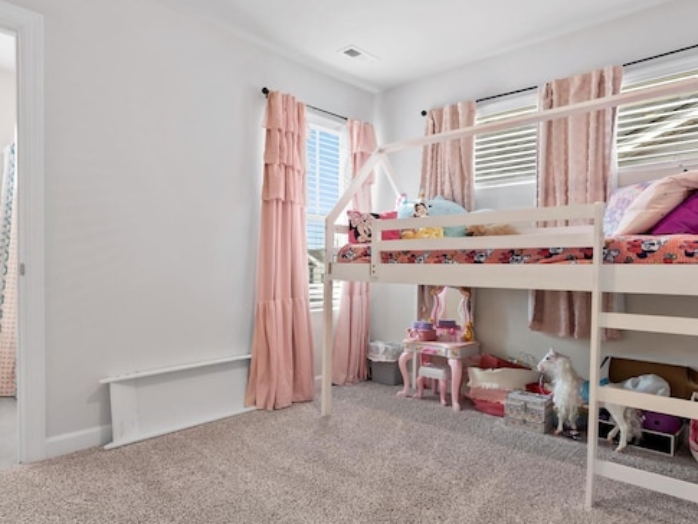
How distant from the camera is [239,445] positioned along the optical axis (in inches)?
90.6

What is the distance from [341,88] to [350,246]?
149 centimetres

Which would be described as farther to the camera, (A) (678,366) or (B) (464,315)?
(B) (464,315)

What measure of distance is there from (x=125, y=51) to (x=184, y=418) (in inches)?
78.1

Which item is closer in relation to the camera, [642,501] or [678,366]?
[642,501]

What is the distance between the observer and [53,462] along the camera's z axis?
2.06 meters

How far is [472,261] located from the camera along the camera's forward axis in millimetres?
2345

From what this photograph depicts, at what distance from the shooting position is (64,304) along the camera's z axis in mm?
2210

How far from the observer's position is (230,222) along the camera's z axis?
9.63 feet

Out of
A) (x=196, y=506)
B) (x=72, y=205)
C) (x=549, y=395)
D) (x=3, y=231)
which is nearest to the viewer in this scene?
(x=196, y=506)

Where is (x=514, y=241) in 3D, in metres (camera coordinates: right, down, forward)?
(0.72, -0.09, 2.11)

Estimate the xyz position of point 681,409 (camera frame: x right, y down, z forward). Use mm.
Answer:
(1141, 510, 1655)

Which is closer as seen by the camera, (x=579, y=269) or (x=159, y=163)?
(x=579, y=269)

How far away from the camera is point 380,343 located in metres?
3.63

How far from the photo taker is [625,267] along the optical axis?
6.00ft

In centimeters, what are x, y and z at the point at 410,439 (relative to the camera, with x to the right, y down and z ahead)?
(32, 92, 242)

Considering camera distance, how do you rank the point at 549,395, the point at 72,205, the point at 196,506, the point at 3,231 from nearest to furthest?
the point at 196,506, the point at 72,205, the point at 549,395, the point at 3,231

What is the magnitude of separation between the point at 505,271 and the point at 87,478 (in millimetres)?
2014

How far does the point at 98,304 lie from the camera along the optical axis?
233cm

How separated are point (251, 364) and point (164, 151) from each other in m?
1.37

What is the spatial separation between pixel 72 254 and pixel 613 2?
3.09 m

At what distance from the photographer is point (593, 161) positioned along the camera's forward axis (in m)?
2.76

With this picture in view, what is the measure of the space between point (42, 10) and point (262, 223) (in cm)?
151
